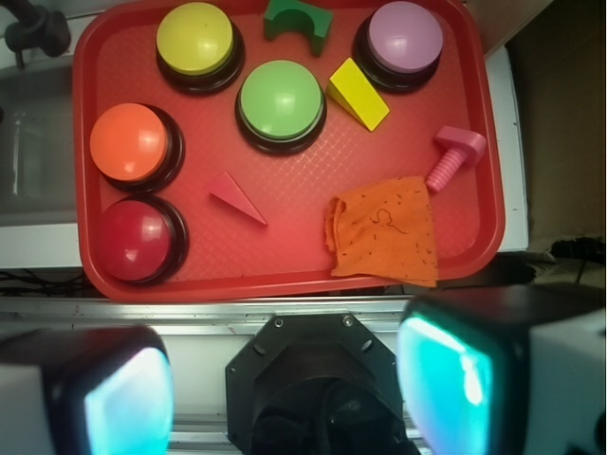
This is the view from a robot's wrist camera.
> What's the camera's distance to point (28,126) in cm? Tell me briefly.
About 31.5 cm.
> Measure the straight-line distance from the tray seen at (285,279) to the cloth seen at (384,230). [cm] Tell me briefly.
Estimated: 9.9 cm.
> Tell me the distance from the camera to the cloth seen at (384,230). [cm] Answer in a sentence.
That's 27.5 cm.
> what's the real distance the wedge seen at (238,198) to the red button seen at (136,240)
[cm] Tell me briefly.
Approximately 9.3 cm.
